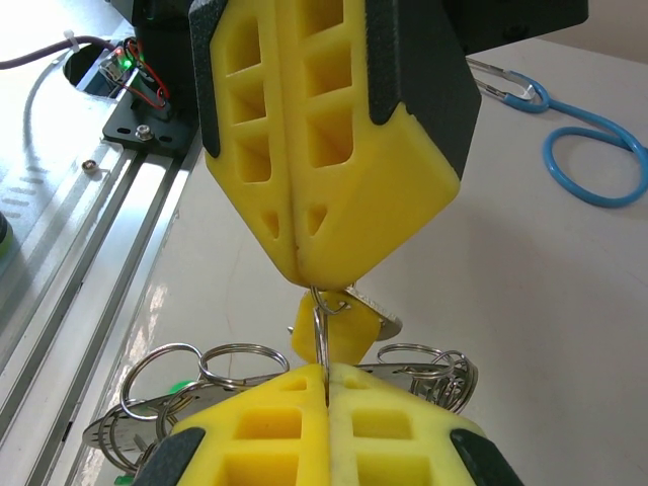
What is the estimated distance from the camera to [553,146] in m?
0.430

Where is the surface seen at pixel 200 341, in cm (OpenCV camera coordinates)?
(-7.8, 6.3, 25.5)

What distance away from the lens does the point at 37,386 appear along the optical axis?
0.742 ft

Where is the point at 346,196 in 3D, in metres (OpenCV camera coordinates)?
(0.005, -0.009, 0.074)

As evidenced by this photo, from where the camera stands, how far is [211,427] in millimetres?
64

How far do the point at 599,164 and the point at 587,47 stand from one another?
29.6 centimetres

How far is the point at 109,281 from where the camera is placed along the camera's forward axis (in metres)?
0.267

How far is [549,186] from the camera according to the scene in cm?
39.3

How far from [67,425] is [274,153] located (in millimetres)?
224

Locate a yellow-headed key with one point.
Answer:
(343, 328)

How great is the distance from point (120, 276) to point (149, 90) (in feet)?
0.602

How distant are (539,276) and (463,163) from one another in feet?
0.930

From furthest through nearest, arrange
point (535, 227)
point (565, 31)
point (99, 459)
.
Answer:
1. point (565, 31)
2. point (535, 227)
3. point (99, 459)

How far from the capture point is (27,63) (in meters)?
0.366

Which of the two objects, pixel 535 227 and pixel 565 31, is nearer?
pixel 535 227

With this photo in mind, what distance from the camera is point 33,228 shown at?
27.8cm

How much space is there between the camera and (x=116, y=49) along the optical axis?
1.168ft
